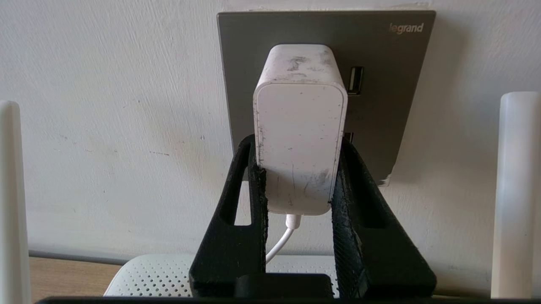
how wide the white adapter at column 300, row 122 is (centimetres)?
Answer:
approximately 3 cm
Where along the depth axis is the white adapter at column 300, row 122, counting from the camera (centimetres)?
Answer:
approximately 10 cm
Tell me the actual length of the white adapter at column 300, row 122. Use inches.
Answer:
approximately 3 in
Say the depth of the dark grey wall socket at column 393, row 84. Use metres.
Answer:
approximately 0.13 m
